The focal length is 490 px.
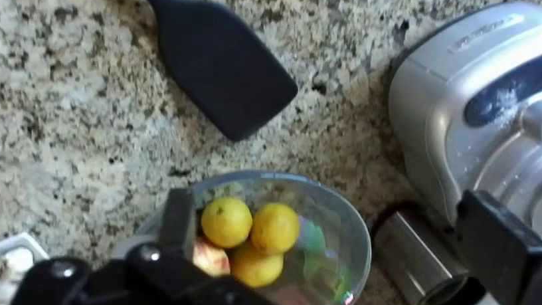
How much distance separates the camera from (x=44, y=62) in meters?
0.452

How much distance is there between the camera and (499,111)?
47.0 cm

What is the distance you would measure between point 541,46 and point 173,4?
334 mm

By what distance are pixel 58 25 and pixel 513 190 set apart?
1.493ft

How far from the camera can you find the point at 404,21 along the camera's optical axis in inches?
21.36

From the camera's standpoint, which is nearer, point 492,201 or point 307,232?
point 492,201

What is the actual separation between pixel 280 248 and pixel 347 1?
0.278m

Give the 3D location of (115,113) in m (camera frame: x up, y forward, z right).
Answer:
(0.040, 0.498, -0.162)

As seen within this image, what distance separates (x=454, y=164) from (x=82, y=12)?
0.381m

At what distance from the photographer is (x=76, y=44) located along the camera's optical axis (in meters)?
0.453

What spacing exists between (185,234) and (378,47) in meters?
0.466

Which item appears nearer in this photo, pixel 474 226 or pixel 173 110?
pixel 474 226

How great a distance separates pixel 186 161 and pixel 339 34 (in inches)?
8.57

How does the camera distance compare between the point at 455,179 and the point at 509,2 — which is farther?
the point at 509,2

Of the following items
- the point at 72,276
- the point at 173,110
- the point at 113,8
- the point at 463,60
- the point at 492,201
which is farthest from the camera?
the point at 173,110

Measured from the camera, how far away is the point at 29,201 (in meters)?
0.517

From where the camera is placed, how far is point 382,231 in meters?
0.665

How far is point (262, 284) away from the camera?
59.4cm

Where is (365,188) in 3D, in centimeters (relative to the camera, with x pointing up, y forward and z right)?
(-4.7, 64.4, 12.2)

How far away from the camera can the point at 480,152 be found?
0.487 metres

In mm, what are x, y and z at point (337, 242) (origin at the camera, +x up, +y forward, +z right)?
(-100, 544, 73)

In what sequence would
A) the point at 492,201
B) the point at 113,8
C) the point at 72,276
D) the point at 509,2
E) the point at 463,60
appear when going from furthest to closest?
the point at 509,2, the point at 463,60, the point at 113,8, the point at 492,201, the point at 72,276

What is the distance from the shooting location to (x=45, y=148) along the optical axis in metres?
0.493
